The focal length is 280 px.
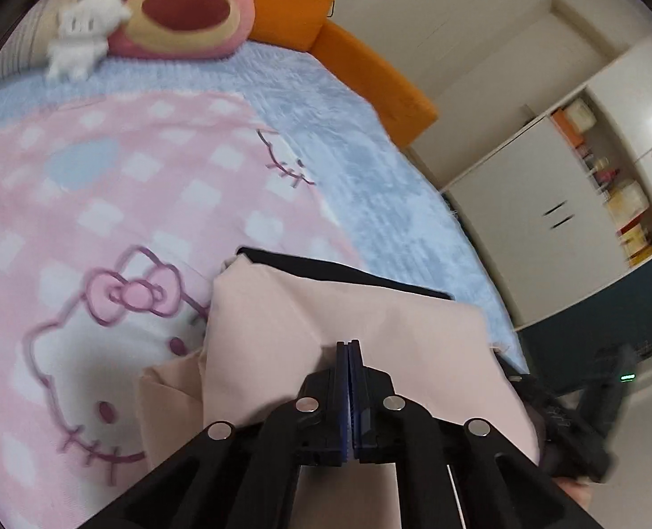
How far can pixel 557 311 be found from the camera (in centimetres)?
114.2

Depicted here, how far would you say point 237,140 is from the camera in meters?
0.30

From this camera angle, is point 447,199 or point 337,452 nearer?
point 337,452

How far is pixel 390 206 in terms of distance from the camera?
1.273 ft

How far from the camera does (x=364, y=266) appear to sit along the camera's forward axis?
0.30m

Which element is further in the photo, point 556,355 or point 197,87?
point 556,355

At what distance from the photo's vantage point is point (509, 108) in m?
1.39

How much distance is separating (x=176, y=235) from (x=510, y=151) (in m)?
1.59

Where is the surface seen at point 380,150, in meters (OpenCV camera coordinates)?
(0.097, -0.211, 0.469)

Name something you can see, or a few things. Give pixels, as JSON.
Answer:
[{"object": "pink Hello Kitty blanket", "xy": [90, 243]}, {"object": "pale pink garment", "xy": [358, 332]}]

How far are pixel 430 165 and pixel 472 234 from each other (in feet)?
2.59

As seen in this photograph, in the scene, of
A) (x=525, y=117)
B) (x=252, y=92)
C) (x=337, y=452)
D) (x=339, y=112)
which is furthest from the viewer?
(x=525, y=117)

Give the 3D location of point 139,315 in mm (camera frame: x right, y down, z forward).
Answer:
(-131, 33, 158)

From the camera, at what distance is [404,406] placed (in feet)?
0.23

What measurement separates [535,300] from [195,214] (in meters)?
1.69

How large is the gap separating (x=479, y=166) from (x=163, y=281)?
1616 mm

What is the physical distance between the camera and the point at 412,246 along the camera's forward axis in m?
0.37

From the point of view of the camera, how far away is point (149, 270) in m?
0.18
